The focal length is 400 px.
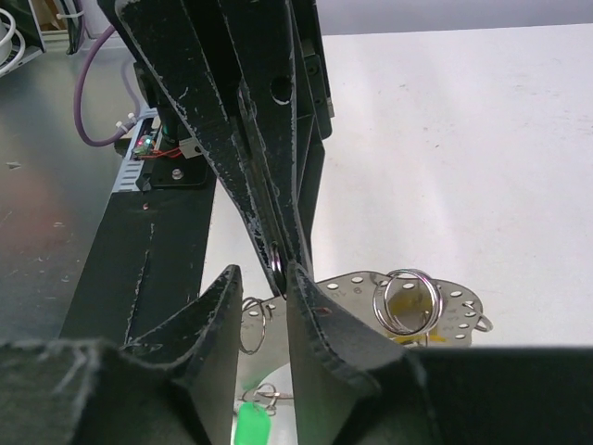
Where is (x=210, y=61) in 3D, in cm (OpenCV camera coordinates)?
(-3.0, -5.6, 13.7)

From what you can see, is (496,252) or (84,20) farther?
(84,20)

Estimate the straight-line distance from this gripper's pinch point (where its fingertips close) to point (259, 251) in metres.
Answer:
0.01

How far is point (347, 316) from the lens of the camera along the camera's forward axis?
0.10 m

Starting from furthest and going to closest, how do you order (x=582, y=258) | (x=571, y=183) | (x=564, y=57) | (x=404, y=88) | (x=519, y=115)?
1. (x=564, y=57)
2. (x=404, y=88)
3. (x=519, y=115)
4. (x=571, y=183)
5. (x=582, y=258)

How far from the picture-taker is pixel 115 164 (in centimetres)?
49.8

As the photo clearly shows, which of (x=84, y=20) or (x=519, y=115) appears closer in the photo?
(x=519, y=115)

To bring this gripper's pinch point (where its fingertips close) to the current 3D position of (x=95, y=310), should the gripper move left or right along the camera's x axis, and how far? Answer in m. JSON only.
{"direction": "left", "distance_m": 0.181}

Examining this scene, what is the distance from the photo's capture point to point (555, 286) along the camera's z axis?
0.38 metres

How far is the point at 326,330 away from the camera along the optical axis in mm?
85

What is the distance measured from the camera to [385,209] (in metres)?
0.44

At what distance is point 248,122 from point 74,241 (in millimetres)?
362

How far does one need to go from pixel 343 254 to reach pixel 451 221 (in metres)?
0.12

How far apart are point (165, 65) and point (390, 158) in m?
0.40

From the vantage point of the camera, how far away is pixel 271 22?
0.13m

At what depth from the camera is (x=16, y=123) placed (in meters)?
0.56

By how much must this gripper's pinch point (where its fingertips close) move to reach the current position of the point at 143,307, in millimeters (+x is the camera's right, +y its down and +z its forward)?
(-135, 62, 224)

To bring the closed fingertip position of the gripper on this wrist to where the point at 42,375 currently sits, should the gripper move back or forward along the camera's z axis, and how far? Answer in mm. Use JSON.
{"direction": "back", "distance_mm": 119}

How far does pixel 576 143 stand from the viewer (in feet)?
1.66

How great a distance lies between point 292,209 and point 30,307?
0.35m

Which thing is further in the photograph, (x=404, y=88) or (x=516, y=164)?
(x=404, y=88)

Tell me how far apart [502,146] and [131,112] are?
501 mm

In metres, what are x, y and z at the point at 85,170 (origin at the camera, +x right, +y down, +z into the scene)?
(-0.270, -0.067, 0.492)

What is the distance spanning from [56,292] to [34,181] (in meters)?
0.18

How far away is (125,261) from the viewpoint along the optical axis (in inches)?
15.91

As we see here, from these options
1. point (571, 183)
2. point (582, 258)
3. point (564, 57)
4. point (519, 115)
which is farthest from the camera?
point (564, 57)

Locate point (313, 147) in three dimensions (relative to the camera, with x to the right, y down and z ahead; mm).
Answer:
(8, -37, 198)
